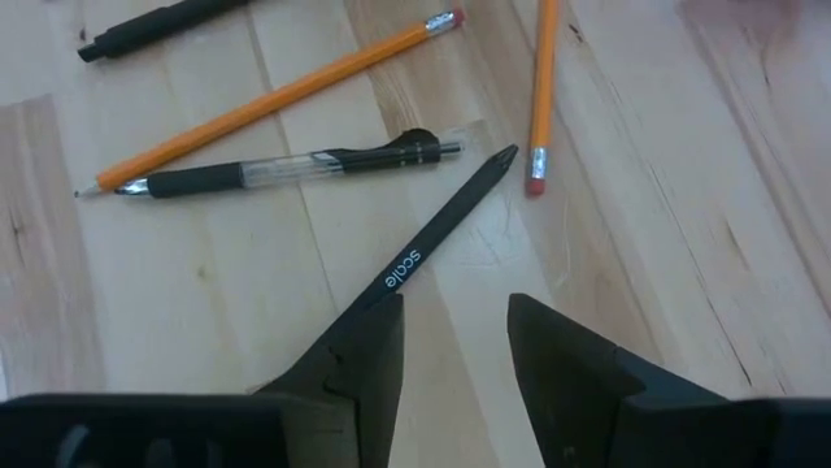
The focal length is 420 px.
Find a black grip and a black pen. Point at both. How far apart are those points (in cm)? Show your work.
Black grip: at (217, 177), depth: about 17.3 cm
Black pen: at (403, 267), depth: about 16.8 cm
Difference in the image plane: about 8.5 cm
Depth difference = 17.3 - 16.8 = 0.5 cm
Distance = sqrt(difference in the image plane^2 + depth difference^2) = sqrt(8.5^2 + 0.5^2) = 8.5 cm
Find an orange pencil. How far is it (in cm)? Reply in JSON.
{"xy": [266, 104], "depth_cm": 18.4}
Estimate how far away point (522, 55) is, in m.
0.196
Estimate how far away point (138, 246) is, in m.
0.175
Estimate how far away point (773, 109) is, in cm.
19.4
